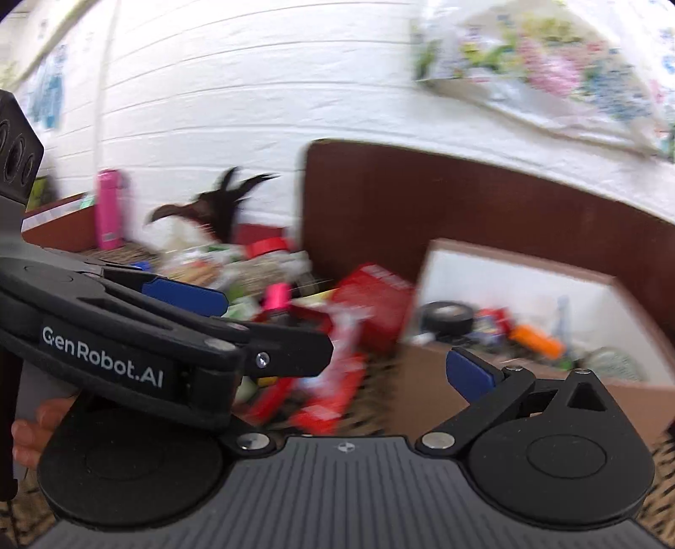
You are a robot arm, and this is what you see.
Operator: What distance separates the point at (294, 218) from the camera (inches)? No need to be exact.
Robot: around 21 in
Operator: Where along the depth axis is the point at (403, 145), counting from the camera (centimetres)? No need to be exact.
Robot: around 43 cm
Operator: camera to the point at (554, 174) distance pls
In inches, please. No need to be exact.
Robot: around 15 in
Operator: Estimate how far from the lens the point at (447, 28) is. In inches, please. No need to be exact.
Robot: around 12 in
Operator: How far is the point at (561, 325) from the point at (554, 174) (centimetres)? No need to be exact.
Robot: around 23 cm
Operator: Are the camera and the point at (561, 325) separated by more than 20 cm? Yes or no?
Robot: yes
